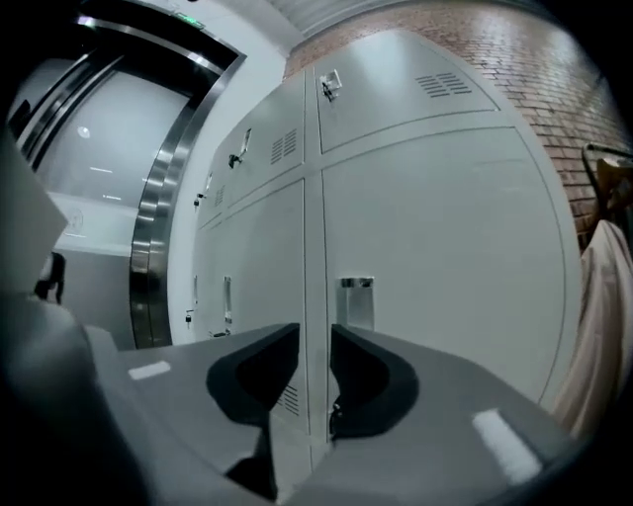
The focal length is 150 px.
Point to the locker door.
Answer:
(445, 258)

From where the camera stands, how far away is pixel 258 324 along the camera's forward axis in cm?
25.5

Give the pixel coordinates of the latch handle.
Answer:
(356,299)

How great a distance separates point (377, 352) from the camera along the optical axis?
57mm
